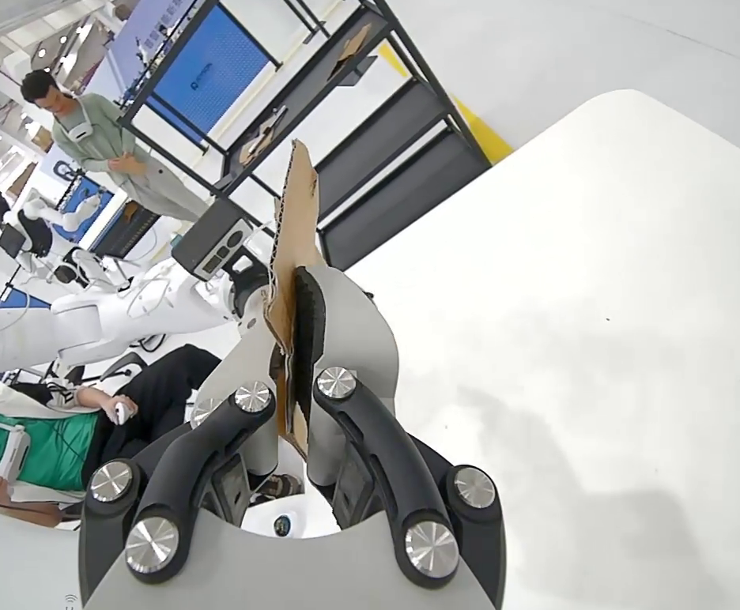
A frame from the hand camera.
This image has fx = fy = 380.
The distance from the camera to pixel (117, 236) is 272.9 cm.
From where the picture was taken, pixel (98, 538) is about 5.9 cm away.
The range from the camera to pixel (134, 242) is 286.0 cm.
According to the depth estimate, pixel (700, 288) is 35.5 cm from the camera.
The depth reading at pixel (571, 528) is 33.8 cm.
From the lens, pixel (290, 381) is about 11.3 cm away.
